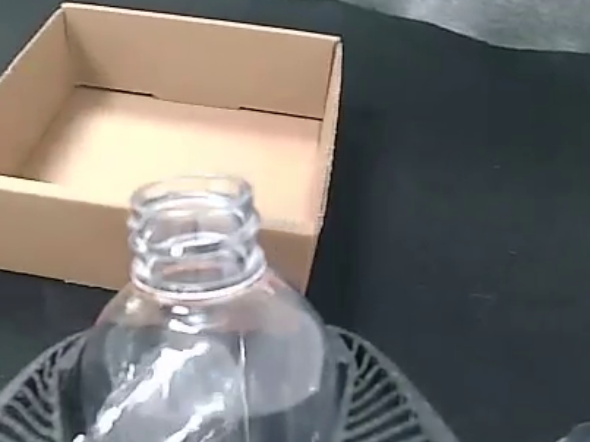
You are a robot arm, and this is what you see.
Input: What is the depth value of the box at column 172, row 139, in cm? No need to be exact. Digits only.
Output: 37
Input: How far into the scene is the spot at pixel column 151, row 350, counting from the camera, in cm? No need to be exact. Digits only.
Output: 10
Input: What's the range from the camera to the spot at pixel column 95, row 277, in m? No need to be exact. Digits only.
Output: 0.28
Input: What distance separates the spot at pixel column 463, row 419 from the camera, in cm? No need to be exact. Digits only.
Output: 25
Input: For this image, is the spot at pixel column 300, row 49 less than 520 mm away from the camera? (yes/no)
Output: Yes
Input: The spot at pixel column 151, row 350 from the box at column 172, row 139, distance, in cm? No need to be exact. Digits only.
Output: 28
